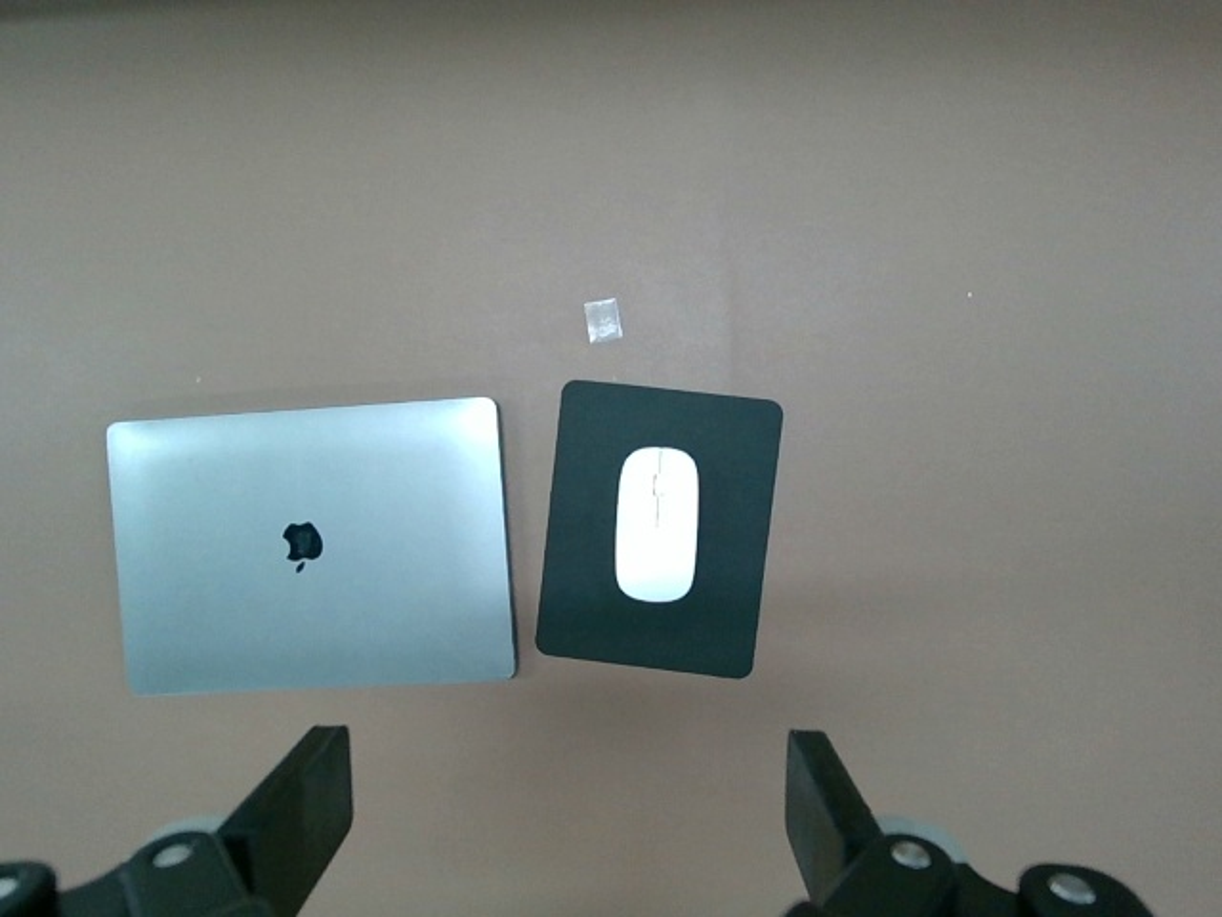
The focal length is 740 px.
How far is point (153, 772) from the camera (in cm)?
58.3
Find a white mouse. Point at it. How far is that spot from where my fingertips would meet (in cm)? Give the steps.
Where the fingertips would meet: at (570, 746), depth ≈ 16.4 cm
White mouse: at (659, 482), depth ≈ 53.4 cm
Forward = object depth − fingertip depth = 53.4 − 16.4 = 37.0 cm
Right of the fingertips ≈ 4.1 cm
Down from the fingertips ≈ -5.1 cm
Total distance = √(forward² + right² + down²) = √(37.0² + 4.1² + (-5.1)²) = 37.6 cm
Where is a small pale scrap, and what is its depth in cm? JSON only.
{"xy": [604, 329], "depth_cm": 54.6}
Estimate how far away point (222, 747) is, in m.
0.58
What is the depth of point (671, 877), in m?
0.56
